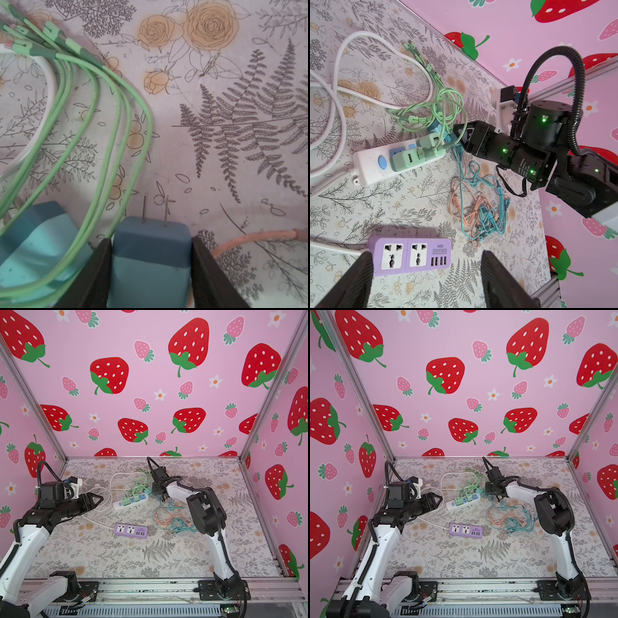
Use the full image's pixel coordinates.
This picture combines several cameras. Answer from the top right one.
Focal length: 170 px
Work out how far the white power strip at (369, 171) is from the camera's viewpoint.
23.5 centimeters.
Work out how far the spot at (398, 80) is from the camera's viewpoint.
34.6 centimeters.
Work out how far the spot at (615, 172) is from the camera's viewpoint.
28.2 centimeters.
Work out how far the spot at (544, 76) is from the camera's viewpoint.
77.4 centimeters.
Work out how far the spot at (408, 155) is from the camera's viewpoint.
24.9 centimeters.
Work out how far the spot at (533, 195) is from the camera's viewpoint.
72.6 centimeters.
